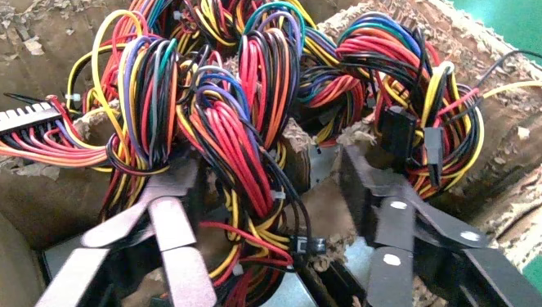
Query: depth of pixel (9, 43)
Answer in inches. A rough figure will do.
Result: about 8 inches
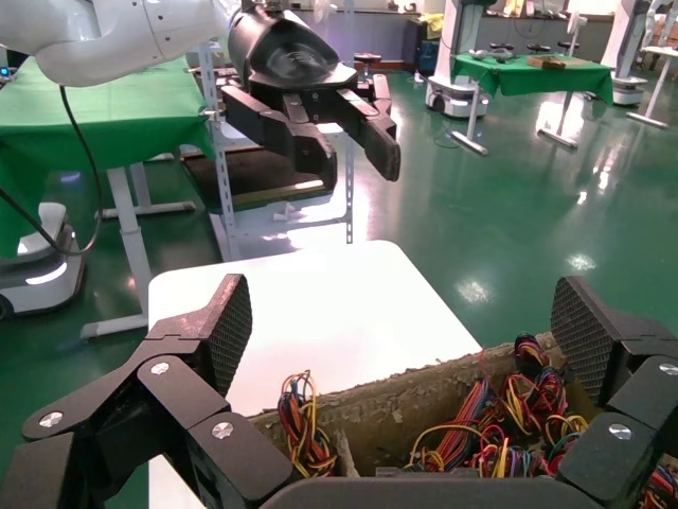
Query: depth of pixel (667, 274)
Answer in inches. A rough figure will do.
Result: about 82 inches
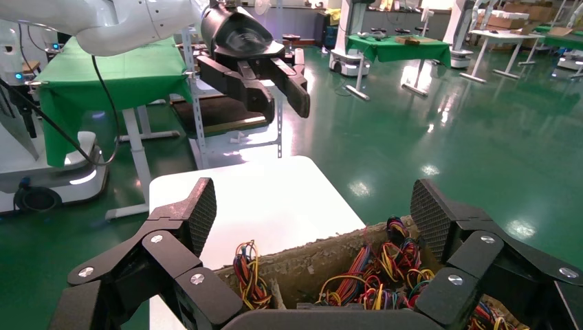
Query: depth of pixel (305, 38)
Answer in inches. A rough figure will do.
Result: about 202 inches
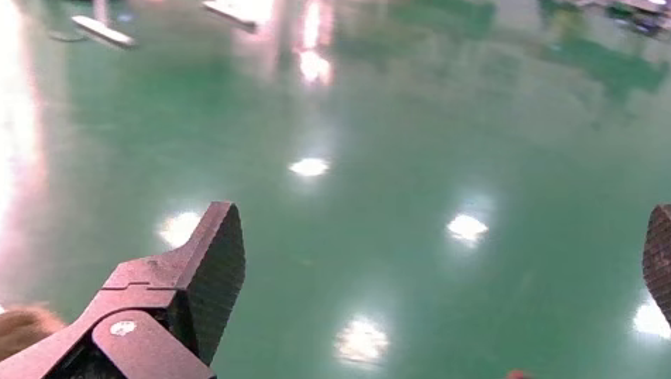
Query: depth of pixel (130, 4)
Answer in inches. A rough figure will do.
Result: about 150 inches
